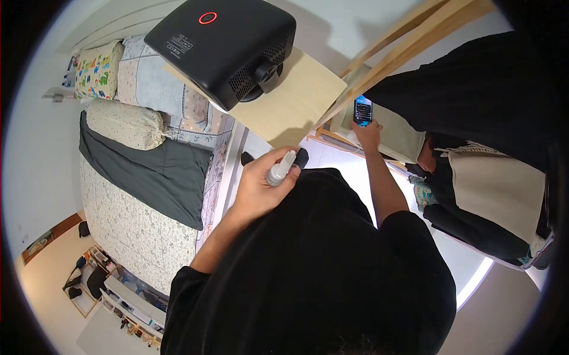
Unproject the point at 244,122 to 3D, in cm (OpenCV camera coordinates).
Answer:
(-7.3, -12.6, 33.9)

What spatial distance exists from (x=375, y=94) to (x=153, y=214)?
1.243 metres

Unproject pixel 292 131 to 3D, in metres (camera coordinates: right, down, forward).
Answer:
(0.021, -0.107, 0.345)

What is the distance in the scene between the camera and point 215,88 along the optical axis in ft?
0.621

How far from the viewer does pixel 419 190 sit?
2.656ft

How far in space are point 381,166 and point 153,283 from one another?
5.849 feet

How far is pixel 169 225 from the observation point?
0.944 m

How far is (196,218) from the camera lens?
2.978 ft

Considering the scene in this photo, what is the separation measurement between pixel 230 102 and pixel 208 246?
0.274 m

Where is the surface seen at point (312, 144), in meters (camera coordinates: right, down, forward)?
(0.229, -0.313, 1.329)

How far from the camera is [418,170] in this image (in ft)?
2.356

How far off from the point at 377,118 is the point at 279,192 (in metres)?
0.666

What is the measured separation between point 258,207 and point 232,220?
0.189 feet

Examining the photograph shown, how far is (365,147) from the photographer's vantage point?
1.665 ft

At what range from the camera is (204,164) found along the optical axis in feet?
2.634

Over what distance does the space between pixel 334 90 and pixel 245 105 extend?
0.179m

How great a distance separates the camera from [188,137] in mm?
795

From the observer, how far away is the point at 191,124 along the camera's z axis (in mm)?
771
